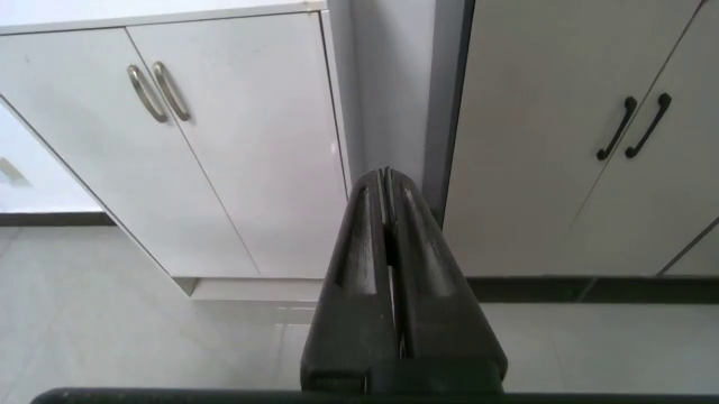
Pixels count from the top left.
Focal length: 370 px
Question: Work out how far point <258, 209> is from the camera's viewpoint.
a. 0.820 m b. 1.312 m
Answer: a.

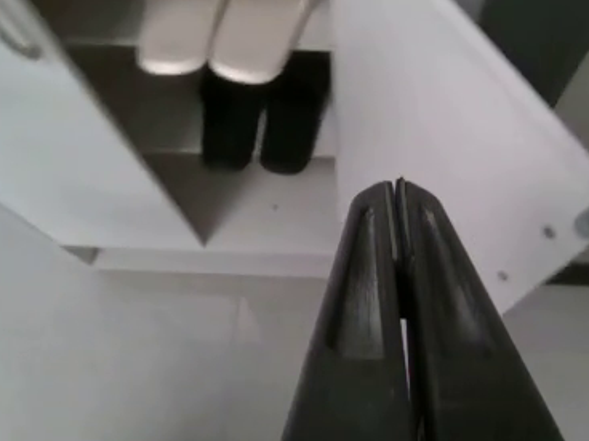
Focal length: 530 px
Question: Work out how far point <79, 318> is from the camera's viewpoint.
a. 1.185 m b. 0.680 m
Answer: a.

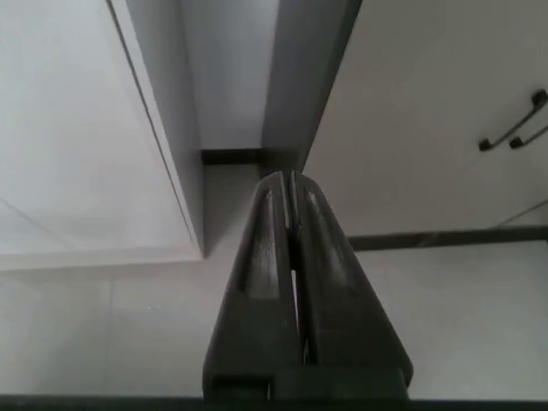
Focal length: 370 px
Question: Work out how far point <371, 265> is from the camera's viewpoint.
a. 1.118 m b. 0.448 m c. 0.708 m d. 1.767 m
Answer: a.

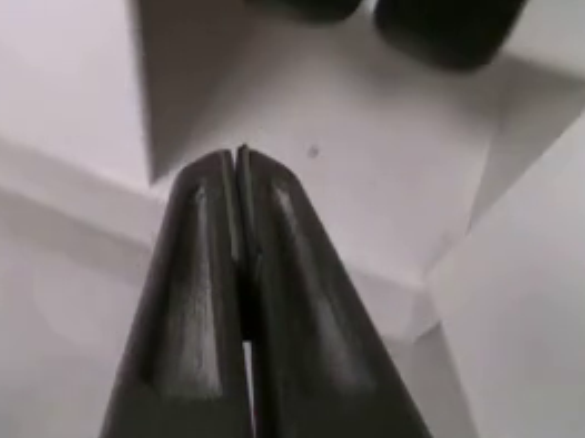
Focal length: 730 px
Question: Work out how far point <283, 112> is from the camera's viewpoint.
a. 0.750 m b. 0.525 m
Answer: a.

